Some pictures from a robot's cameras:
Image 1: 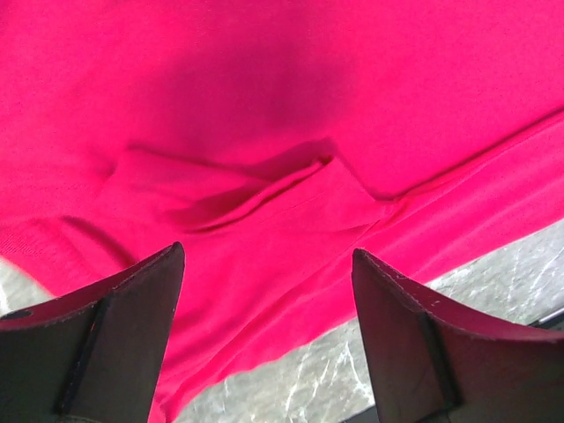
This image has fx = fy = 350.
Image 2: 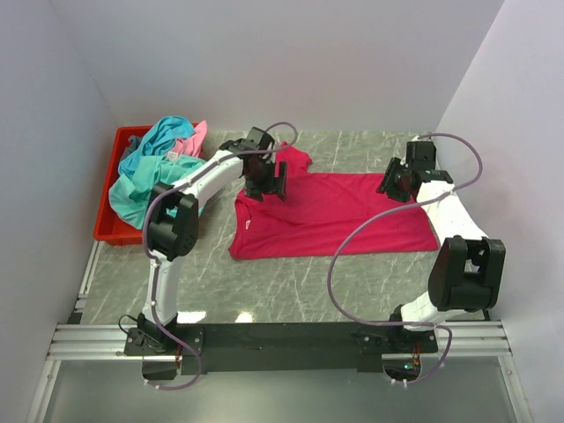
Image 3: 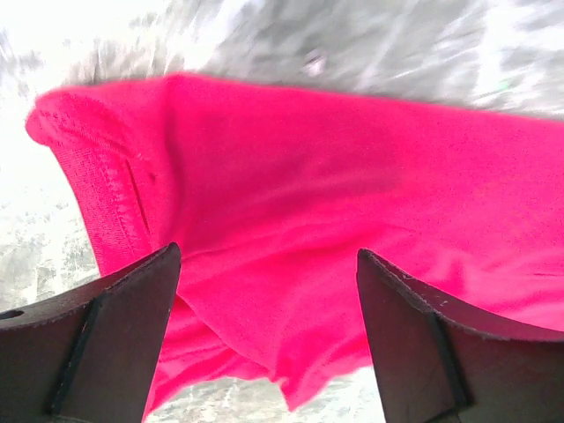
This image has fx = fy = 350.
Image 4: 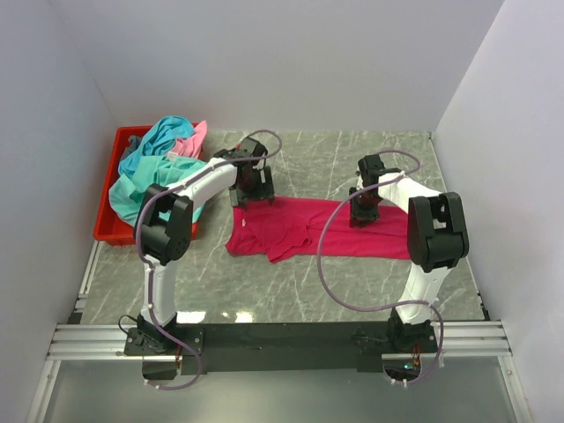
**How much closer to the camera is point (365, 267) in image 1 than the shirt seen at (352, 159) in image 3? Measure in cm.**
5.2 cm

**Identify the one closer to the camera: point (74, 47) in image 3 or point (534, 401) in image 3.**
point (534, 401) in image 3

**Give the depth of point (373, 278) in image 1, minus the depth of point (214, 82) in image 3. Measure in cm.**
-3.1 cm

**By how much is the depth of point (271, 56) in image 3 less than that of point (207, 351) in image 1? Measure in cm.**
9.1 cm

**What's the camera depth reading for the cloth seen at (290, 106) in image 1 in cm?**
about 19.2 cm

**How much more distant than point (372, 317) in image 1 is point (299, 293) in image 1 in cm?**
about 13.7 cm

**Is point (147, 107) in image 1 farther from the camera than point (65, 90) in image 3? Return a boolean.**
true

